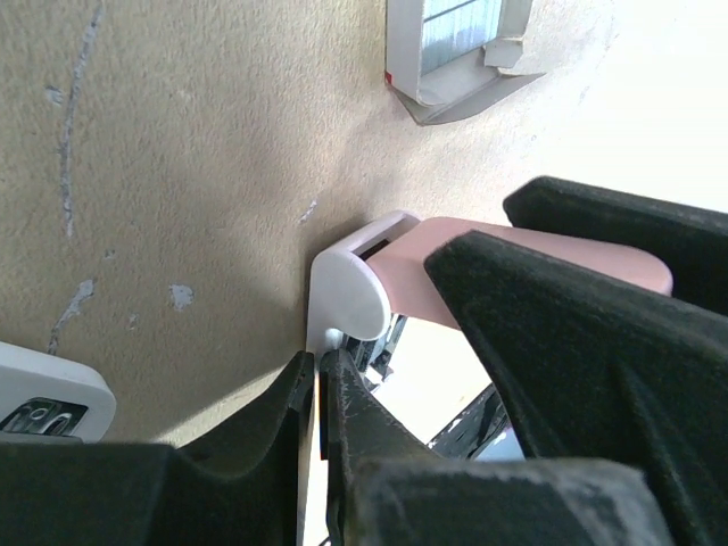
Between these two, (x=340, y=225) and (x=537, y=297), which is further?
(x=340, y=225)

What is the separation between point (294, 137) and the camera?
106 mm

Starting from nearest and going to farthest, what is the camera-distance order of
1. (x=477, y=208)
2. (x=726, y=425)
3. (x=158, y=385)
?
(x=726, y=425), (x=158, y=385), (x=477, y=208)

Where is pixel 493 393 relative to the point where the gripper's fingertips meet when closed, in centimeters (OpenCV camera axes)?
(11.8, 7.3, 25.7)

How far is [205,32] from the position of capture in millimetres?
79

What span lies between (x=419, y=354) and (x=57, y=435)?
0.167 meters

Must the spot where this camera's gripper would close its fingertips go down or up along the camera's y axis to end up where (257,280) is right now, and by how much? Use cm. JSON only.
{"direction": "up", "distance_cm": 2.5}

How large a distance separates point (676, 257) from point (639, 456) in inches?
1.48

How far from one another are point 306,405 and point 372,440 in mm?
29

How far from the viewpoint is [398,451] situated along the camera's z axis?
0.250ft

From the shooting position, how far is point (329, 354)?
137mm

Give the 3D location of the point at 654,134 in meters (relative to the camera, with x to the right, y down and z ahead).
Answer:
(0.200, -0.095, 0.342)

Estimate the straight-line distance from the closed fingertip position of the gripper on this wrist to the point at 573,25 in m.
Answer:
0.143

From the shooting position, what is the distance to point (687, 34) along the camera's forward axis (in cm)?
27.3

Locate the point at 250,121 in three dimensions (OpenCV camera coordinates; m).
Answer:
(-0.022, -0.030, 0.095)

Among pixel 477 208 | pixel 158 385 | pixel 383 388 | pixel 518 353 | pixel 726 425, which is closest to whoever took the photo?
pixel 726 425

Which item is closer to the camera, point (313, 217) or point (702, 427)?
point (702, 427)

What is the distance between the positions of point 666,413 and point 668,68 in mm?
282

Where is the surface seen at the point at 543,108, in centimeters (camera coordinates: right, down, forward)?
(6.8, -6.3, 18.9)

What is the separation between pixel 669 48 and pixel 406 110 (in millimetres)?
217

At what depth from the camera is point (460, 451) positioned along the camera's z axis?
0.404 m

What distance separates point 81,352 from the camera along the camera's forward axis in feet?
0.308

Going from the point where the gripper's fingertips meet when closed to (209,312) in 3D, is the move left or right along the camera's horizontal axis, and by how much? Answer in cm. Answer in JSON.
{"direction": "left", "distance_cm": 2.4}

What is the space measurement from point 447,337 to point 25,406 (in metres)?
0.196

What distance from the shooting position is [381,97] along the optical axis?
11.9cm

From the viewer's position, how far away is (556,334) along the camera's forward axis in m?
0.080

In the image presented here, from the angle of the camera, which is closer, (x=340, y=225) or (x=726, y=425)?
(x=726, y=425)
